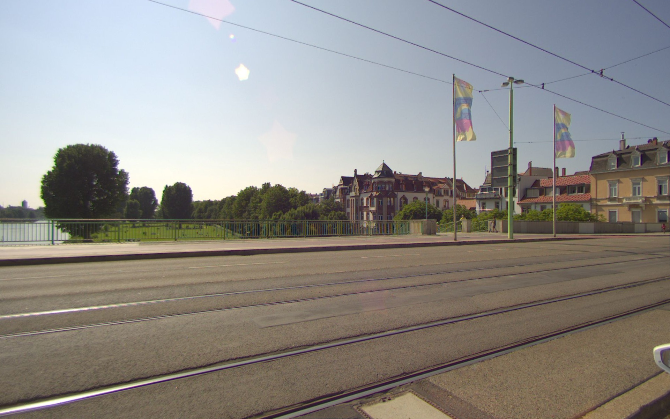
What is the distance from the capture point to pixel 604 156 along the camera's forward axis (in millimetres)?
49969

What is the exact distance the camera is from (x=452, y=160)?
21.2 meters

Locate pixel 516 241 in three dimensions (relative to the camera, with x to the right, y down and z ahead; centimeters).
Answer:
(1081, 170, 2072)

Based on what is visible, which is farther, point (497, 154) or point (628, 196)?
point (628, 196)

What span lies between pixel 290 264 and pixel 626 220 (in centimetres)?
4511

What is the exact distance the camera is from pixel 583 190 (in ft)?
175

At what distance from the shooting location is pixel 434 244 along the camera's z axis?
18.1m

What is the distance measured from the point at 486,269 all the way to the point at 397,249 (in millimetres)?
6404

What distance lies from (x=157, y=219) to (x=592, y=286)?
57.4ft

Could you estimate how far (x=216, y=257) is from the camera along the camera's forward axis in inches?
462

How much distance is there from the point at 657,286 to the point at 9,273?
47.3ft

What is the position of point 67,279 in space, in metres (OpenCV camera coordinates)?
(-6.00, 1.44, 7.63)

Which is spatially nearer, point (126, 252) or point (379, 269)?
point (379, 269)

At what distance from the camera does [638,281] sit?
24.8 ft

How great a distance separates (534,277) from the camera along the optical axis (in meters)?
7.82

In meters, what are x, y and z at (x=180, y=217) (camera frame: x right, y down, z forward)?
(-8.10, 0.26, 17.73)

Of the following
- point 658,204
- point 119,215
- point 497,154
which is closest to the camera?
point 119,215

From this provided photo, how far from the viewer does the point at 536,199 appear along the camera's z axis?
59.5 meters

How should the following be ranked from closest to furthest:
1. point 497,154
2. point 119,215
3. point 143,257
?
point 143,257 < point 119,215 < point 497,154

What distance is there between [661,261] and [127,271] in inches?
613

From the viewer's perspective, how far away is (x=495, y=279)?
759 centimetres

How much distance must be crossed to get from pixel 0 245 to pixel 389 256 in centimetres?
1433

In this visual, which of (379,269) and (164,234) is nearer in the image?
(379,269)
